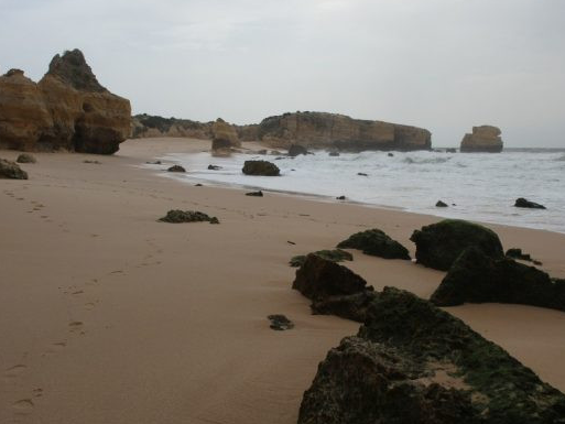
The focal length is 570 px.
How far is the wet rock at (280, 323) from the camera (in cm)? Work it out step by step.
Edges: (268, 325), (294, 325)
True size: about 17.3 cm
Size in pixels = 294 - 268 = 26 px
Distance from the camera = focal length * true size / size in pixels = 570 * 17.3 / 26 = 379.3 cm
